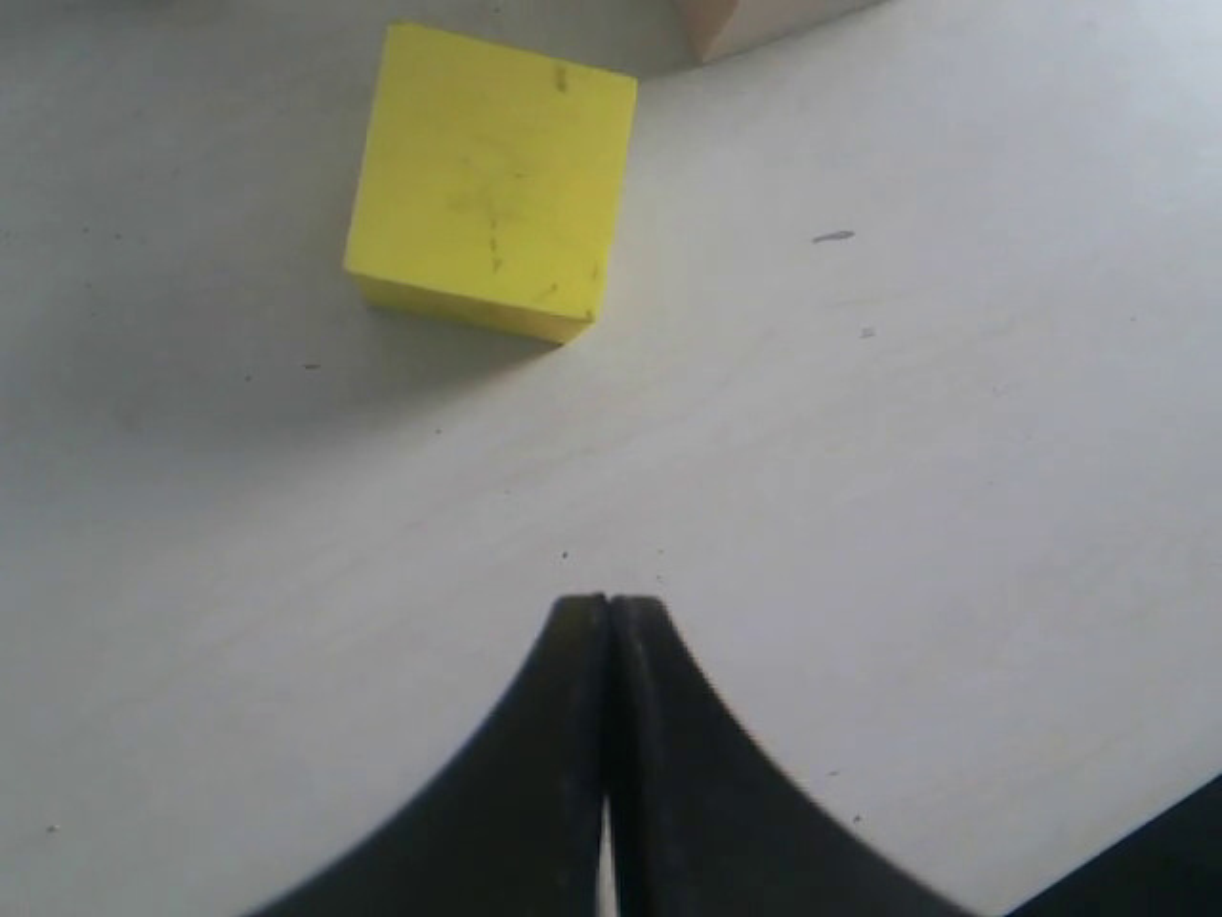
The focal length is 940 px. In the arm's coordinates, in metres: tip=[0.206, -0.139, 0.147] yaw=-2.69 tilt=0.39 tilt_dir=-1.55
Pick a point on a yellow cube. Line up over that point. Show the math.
Yellow cube: pixel (493, 144)
Where the gripper would land: (520, 516)
Gap right in the picture ~ -0.010 m
Gap up in the picture ~ 0.096 m
Picture right, in the arm's axes = (cos(yaw), sin(yaw)) = (cos(-2.69), sin(-2.69)) = (-0.900, -0.436)
Picture up, in the arm's axes = (-sin(yaw), cos(yaw)) = (0.436, -0.900)
Move = gap right * picture right + gap up * picture up = -0.010 * (-0.900, -0.436) + 0.096 * (0.436, -0.900) = (0.051, -0.082) m
New position = tip + move = (0.206, -0.139) + (0.051, -0.082) = (0.257, -0.221) m
Length of the move = sqrt(0.051**2 + (-0.082)**2) = 0.097 m
Lined up already (within 0.02 m)? 0.097 >= 0.02, so no
